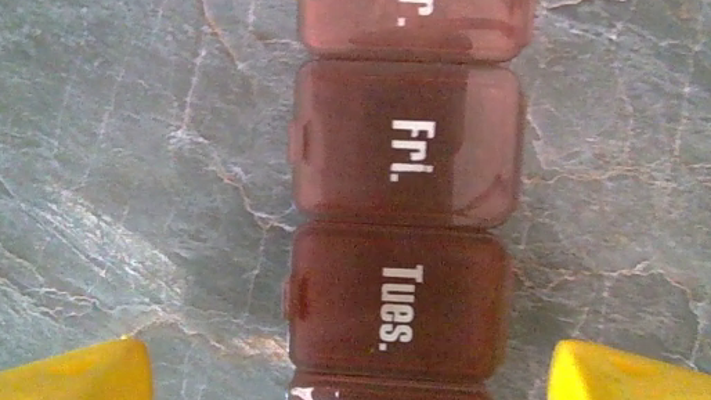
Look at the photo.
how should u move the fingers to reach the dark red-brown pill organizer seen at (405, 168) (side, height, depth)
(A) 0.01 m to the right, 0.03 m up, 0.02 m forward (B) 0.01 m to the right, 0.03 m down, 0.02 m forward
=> A
